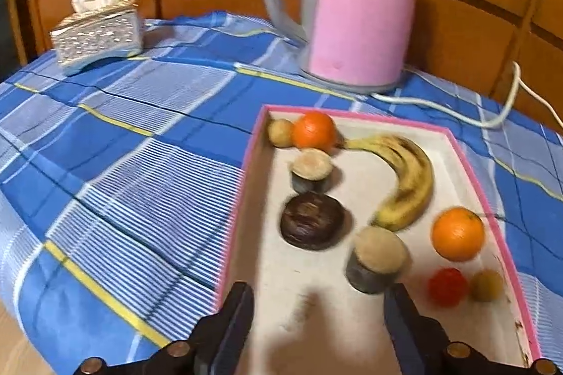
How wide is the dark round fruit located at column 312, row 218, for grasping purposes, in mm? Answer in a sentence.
Width-wise, the dark round fruit located at column 312, row 218 comes in at 40 mm.
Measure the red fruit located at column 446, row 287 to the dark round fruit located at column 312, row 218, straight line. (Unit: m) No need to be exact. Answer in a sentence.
The estimated distance from the dark round fruit located at column 312, row 218 to the red fruit located at column 446, row 287 is 0.10 m.
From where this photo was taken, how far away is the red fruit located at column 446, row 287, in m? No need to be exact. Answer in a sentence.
The camera sees the red fruit located at column 446, row 287 at a depth of 0.18 m.
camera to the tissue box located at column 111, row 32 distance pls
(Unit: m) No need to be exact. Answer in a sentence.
The tissue box located at column 111, row 32 appears at a camera distance of 0.37 m.
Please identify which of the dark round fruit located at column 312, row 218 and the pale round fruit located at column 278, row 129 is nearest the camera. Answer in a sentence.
The nearer to the camera, of the dark round fruit located at column 312, row 218 and the pale round fruit located at column 278, row 129, is the dark round fruit.
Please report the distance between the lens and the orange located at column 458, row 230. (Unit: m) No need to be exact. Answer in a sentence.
The z-distance from the camera to the orange located at column 458, row 230 is 0.20 m.
